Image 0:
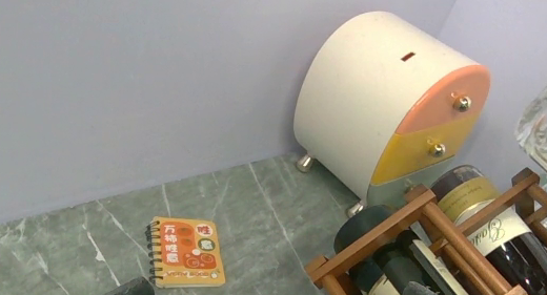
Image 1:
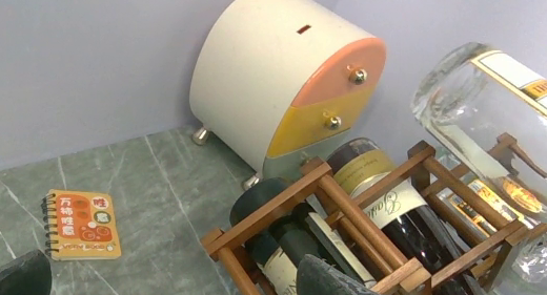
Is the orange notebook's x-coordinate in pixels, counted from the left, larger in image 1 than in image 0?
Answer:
no
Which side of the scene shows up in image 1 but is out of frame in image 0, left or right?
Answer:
right
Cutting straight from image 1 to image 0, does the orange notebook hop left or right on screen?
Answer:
right
